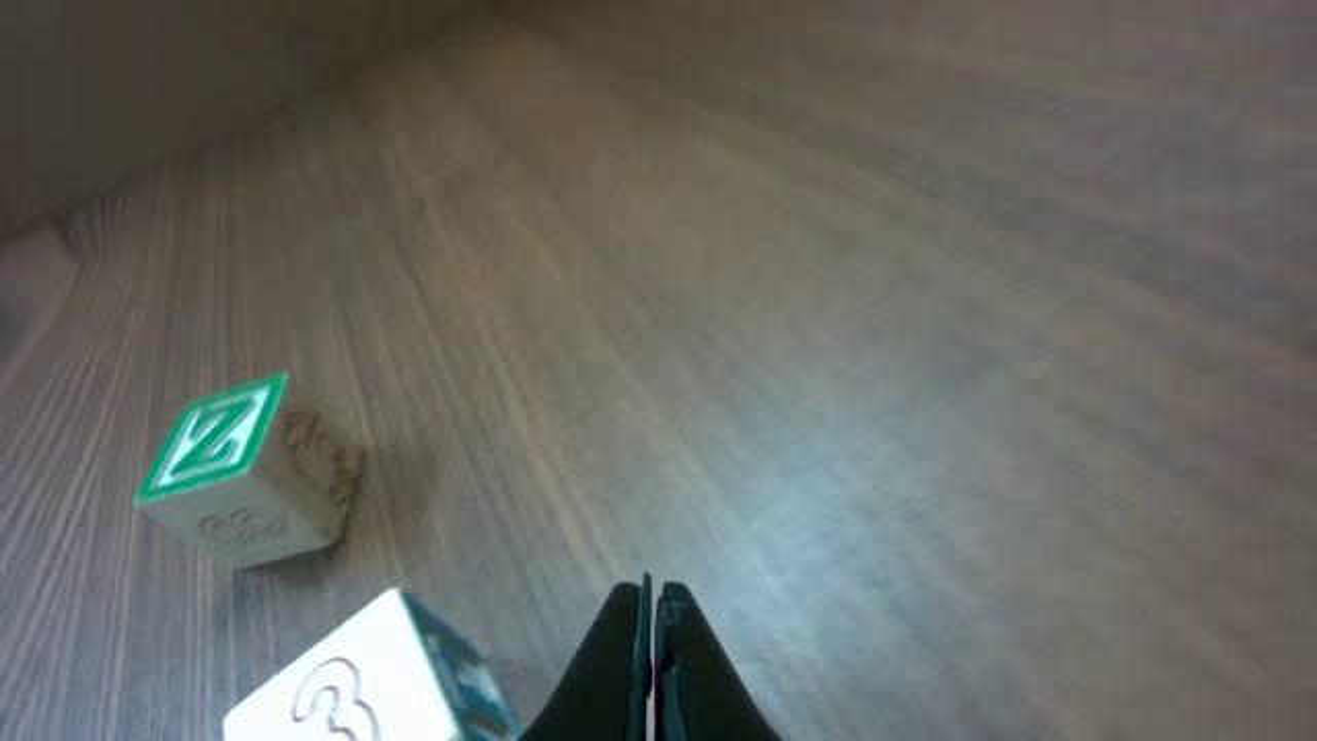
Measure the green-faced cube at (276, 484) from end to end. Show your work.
True size ≈ 4.5 cm
Edge pixels: (177, 418), (340, 527)
Size in the image = √((340 - 177)² + (527 - 418)²) = 196 px
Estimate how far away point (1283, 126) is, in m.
0.153
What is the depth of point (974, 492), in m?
0.117
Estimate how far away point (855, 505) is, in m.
0.122
